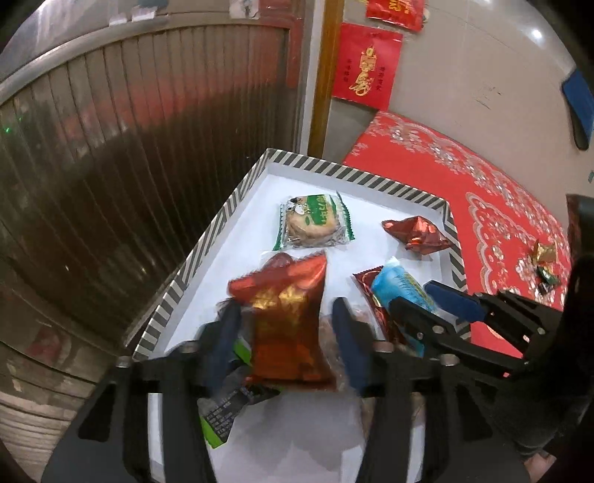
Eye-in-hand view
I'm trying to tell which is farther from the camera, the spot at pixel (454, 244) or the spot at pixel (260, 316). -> the spot at pixel (454, 244)
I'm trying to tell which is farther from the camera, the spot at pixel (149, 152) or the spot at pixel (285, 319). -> the spot at pixel (149, 152)
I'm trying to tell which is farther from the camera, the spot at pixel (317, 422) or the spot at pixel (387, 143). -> the spot at pixel (387, 143)
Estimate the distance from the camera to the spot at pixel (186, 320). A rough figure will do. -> 0.16m
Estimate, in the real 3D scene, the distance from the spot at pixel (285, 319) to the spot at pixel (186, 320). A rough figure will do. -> 0.10m
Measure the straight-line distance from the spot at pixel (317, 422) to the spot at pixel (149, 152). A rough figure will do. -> 0.34m
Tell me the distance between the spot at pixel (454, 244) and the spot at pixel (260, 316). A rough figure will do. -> 0.20m
